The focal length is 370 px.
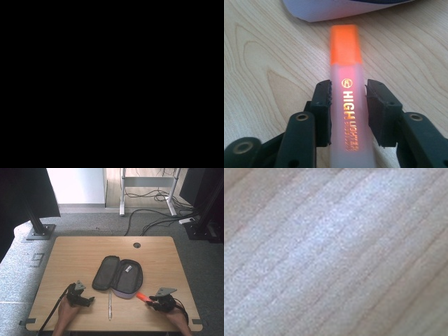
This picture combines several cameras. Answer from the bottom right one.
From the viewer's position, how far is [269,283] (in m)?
0.098

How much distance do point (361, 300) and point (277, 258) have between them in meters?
0.025

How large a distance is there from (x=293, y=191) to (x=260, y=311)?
36 millimetres

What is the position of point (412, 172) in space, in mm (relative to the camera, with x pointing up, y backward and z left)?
(24, -114, -23)

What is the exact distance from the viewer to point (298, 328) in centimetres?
9.5

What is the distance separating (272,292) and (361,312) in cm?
2.4

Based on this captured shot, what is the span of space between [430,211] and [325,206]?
30 mm

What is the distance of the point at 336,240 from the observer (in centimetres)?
10.4

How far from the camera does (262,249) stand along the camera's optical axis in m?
0.101

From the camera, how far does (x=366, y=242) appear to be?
10.5cm

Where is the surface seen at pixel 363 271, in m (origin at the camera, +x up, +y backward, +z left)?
(-0.005, -0.102, -0.007)

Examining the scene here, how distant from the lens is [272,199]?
0.107 metres

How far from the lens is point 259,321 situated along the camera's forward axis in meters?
0.094

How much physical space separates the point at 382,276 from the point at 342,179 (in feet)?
0.104

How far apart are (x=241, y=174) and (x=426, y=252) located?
0.058m

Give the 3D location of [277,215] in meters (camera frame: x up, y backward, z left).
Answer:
(0.011, -0.105, 0.017)

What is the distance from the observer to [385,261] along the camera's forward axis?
0.340 feet

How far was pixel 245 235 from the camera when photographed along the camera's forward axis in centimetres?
10.2
